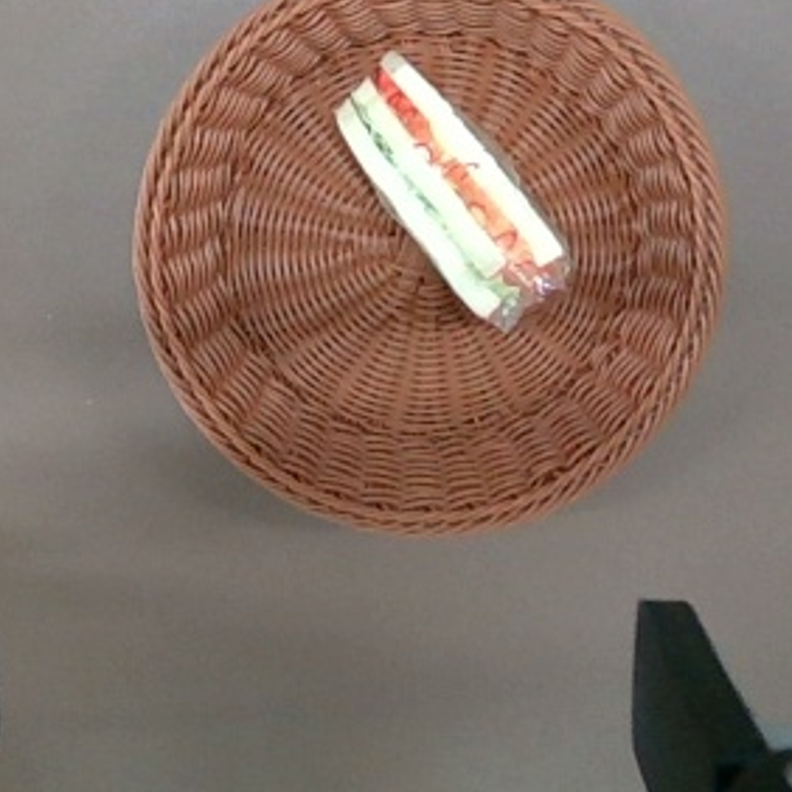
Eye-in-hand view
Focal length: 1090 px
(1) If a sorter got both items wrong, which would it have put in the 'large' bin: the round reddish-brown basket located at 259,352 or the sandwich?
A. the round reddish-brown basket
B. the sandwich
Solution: B.
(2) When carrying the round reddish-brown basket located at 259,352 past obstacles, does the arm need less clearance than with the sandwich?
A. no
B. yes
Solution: A.
